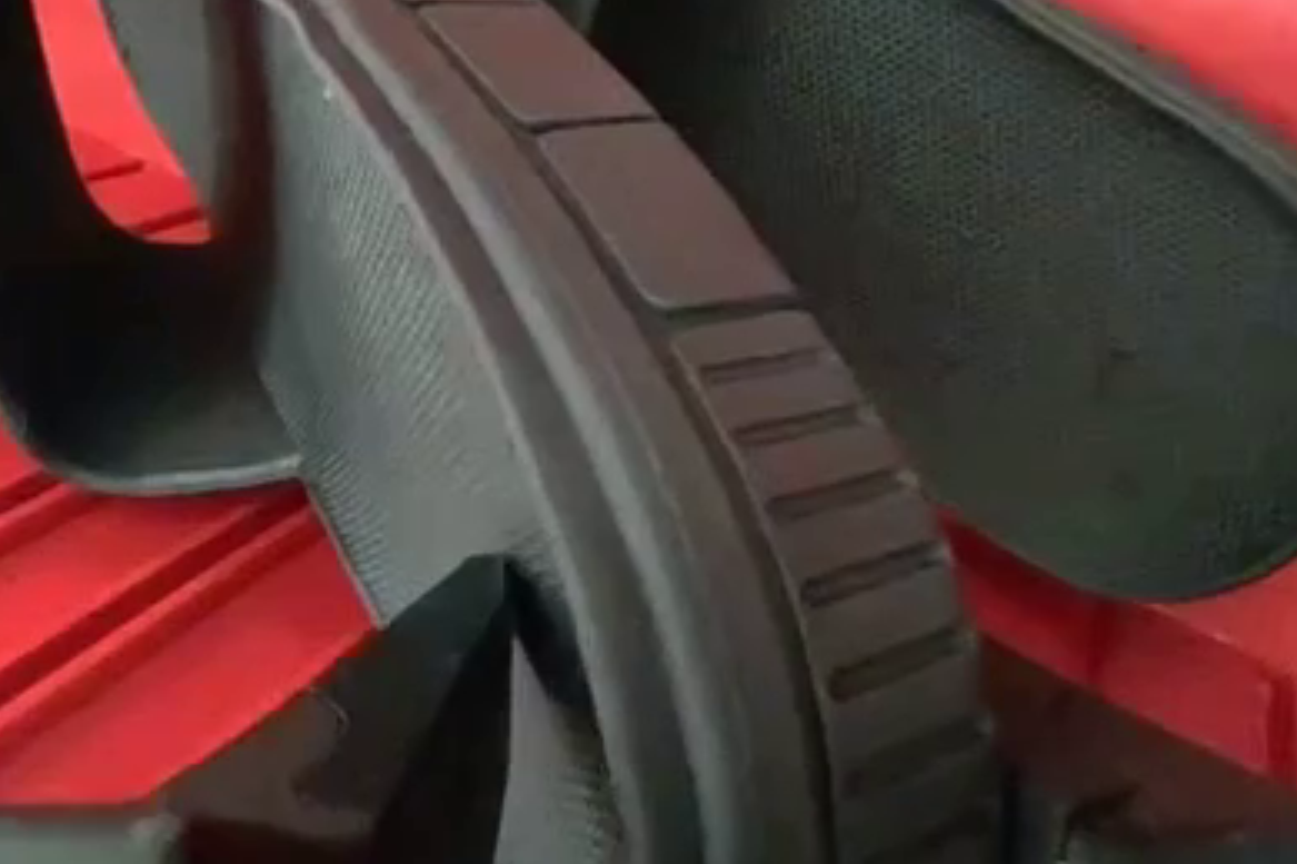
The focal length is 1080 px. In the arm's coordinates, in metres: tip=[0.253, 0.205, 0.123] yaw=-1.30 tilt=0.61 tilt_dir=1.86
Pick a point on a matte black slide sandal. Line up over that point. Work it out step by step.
Matte black slide sandal: at (585, 438)
Spot straight below the gripper: (657, 603)
Offset right in the picture ≈ 0.007 m (measured in the arm's xy plane; from this camera angle, the point appears left of the landing spot)
Offset up in the picture ≈ 0.027 m
Picture right, in the arm's axes = (cos(yaw), sin(yaw)) = (cos(-1.30), sin(-1.30)) = (0.267, -0.964)
Picture up, in the arm's axes = (-sin(yaw), cos(yaw)) = (0.964, 0.267)
Move = offset right × picture right + offset up × picture up = 0.007 × (0.267, -0.964) + 0.027 × (0.964, 0.267) = (0.028, 0.000) m
Target = tip + move = (0.253, 0.205) + (0.028, 0.000) = (0.281, 0.205) m
Distance to move = √(0.028² + 0.000²) = 0.028 m
Lined up already (within 0.02 m)? 0.028 ≥ 0.02, so no
